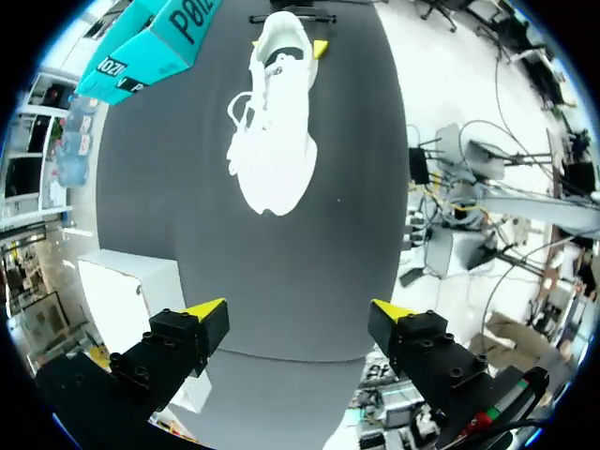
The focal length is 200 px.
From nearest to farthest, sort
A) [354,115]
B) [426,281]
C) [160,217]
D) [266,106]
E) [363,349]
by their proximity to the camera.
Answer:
[266,106]
[354,115]
[160,217]
[363,349]
[426,281]

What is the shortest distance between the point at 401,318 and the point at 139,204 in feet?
1.434

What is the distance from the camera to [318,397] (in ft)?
1.172

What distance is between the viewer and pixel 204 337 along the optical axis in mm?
76

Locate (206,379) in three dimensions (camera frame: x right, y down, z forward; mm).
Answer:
(-236, 375, 350)

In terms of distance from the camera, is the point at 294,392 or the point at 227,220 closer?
the point at 227,220

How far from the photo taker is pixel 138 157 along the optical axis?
0.281 m

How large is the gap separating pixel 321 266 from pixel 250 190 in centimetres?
15.6

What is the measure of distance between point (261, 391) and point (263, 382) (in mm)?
48

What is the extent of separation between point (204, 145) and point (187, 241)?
6.48 inches

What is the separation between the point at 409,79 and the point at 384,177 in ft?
3.915

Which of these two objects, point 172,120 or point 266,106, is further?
point 172,120

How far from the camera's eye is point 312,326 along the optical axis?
321mm

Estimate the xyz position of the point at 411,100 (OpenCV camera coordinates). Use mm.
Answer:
(669, -782, 871)

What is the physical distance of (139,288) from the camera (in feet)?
0.712

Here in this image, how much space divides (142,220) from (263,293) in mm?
282

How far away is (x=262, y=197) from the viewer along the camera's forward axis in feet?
0.762

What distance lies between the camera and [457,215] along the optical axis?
0.808 meters

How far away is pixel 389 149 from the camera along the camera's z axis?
27.2 centimetres

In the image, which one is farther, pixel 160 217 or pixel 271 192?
pixel 160 217

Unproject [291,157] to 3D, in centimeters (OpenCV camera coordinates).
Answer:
(-1.1, -8.3, 21.8)

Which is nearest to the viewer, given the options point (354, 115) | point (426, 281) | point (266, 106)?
point (266, 106)

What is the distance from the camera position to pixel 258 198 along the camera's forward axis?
234 millimetres
